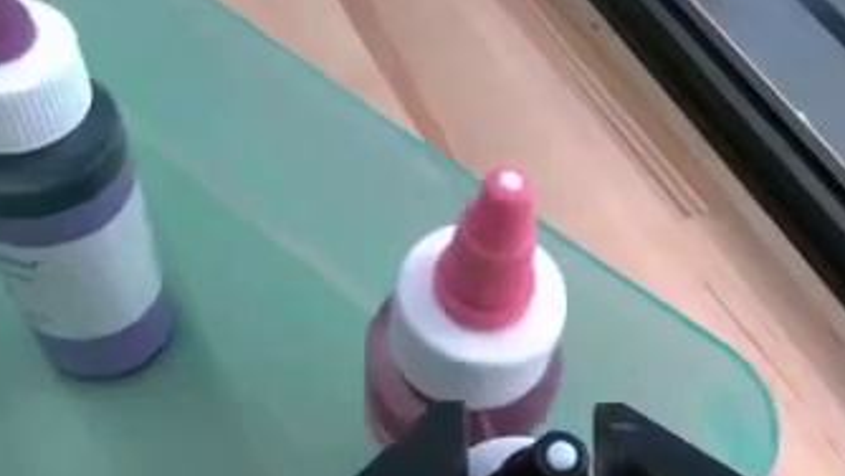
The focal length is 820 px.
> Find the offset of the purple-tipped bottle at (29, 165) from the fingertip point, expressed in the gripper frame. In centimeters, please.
8.9 cm left, 2.5 cm up and 5.3 cm forward from the fingertips.
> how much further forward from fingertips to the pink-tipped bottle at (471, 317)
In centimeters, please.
The pink-tipped bottle at (471, 317) is 1.5 cm ahead.
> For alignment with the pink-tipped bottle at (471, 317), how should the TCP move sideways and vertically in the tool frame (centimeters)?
0.8 cm left and 1.1 cm up, then it's aligned.
